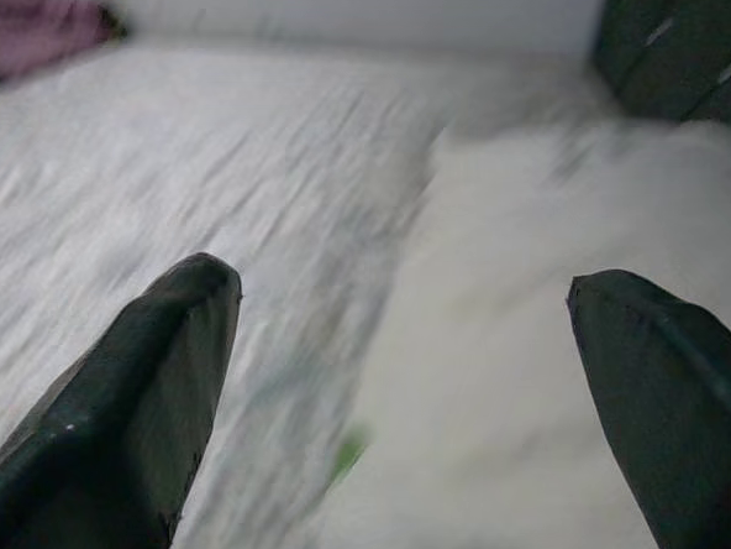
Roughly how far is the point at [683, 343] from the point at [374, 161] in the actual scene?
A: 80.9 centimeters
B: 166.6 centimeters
A: 80.9 centimeters
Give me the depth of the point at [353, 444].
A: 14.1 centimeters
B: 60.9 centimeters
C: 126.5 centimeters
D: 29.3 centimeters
D: 29.3 centimeters
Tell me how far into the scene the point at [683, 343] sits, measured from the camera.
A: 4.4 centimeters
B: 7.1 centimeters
B: 7.1 centimeters
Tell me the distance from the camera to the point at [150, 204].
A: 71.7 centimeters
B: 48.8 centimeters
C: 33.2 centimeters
A: 71.7 centimeters
